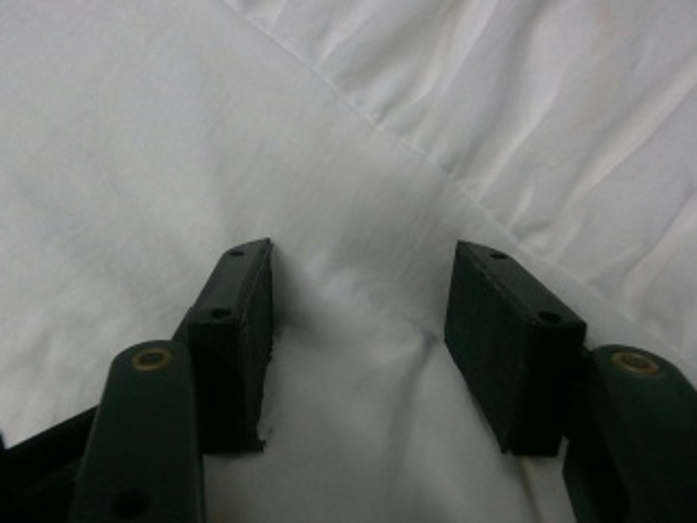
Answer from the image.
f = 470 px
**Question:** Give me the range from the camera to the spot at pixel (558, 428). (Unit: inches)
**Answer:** Approx. 3.1 inches.

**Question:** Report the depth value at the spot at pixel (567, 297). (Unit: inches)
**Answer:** Approx. 4.9 inches.

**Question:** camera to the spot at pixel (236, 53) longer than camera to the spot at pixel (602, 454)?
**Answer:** Yes.

